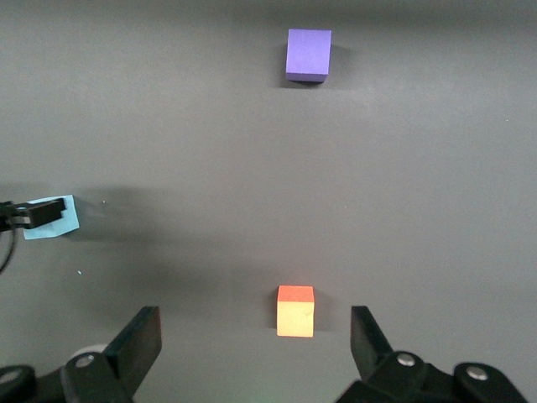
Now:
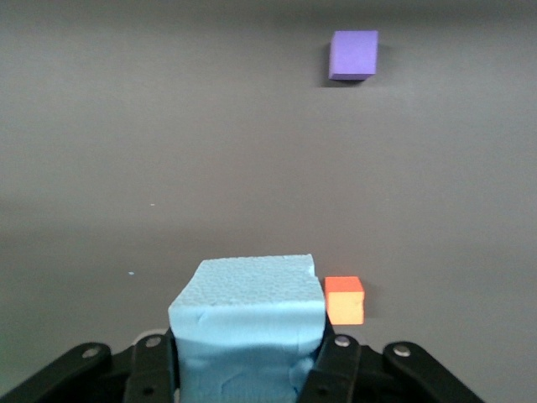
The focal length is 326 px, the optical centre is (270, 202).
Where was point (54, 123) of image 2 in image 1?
[6, 113]
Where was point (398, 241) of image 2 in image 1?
[356, 251]
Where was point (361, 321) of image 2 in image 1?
[311, 334]
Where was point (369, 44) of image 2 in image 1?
[323, 44]
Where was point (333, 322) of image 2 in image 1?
[281, 334]
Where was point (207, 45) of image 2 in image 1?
[164, 40]
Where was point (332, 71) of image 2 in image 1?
[286, 71]
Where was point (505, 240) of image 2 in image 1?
[466, 255]
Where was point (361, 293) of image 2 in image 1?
[311, 304]
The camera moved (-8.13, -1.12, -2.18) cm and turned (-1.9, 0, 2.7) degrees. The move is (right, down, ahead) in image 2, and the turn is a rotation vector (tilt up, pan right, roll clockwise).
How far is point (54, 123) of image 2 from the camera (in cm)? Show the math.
In image 1: (6, 113)
Lens distortion: small
With the camera's turn undone = (6, 113) rotated by (1.9, 0, -2.7) degrees = (-1, 114)
Shift in x = -1 − 54 = -55 px
Pixels from centre = -1 − 270 = -271 px
Depth = (focal length × move right − pixels from centre × move ahead) / shift = (326 × (-8.13) − (-271) × (-2.18)) / (-55) = (-2650.38 − 590.78) / (-55) = -3241.16 / (-55) = 58.9 cm
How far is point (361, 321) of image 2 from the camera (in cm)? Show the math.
In image 1: (311, 334)
Lens distortion: small
With the camera's turn undone = (311, 334) rotated by (1.9, 0, -2.7) degrees = (316, 320)
Shift in x = 316 − 361 = -45 px
Pixels from centre = 316 − 270 = 46 px
Depth = (focal length × move right − pixels from centre × move ahead) / shift = (326 × (-8.13) − 46 × (-2.18)) / (-45) = (-2650.38 − (-100.28)) / (-45) = -2550.1 / (-45) = 56.7 cm
